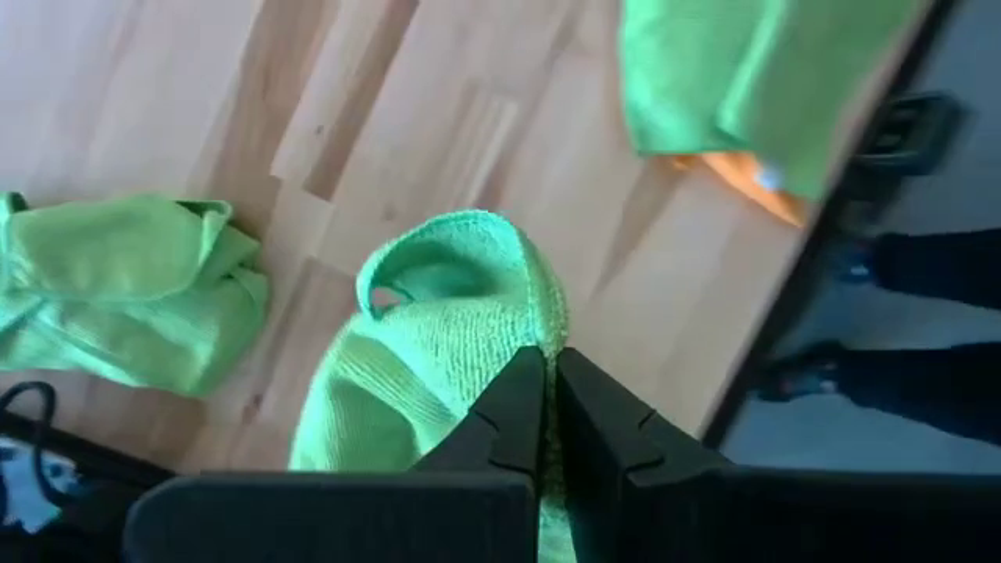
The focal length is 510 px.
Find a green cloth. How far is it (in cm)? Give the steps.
Pixel: (133, 291)
Endpoints: (132, 384), (134, 197)
Span in the image = sqrt((134 - 132)^2 + (384 - 197)^2) = 187 px
True span: about 11.6 cm
Depth = focal length * true span / span in the image = 510 * 11.6 / 187 = 31.6 cm
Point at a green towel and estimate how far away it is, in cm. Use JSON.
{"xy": [418, 352], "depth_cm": 12.8}
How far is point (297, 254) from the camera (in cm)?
34.4
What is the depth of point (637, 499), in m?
0.056
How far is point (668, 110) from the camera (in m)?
0.318
